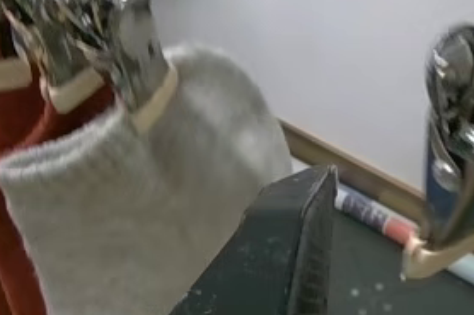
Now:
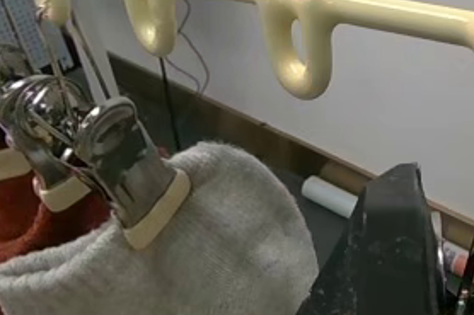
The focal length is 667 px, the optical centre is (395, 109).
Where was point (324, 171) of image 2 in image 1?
hidden
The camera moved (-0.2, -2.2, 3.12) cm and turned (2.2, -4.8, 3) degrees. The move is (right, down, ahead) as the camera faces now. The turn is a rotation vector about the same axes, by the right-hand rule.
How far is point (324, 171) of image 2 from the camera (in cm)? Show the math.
Same point in image 1: hidden, so can't triangulate
Estimated depth ≈ 128.6 cm
